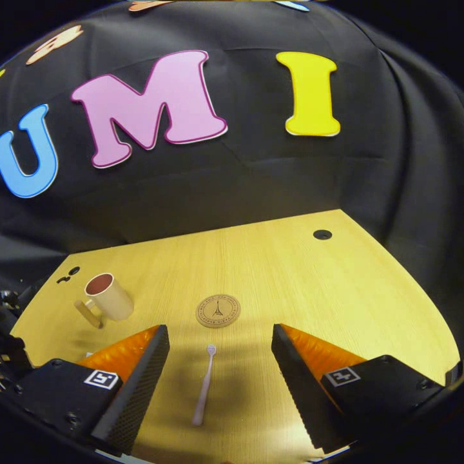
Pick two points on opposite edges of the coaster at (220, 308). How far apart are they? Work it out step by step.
True span ≈ 8.7 cm
Edge pixels: (196, 311), (240, 311)
Apparent span = 240 − 196 = 44 px
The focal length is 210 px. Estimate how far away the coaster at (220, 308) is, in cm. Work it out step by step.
Distance from the camera = focal length × true span ÷ apparent span = 210 × 8.7 ÷ 44 = 41.5 cm
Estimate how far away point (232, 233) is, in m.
0.644
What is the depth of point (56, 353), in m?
0.312
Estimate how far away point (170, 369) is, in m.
0.283
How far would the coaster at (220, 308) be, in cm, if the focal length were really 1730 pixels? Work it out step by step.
Distance from the camera = focal length × true span ÷ apparent span = 1730 × 8.7 ÷ 44 = 342.1 cm
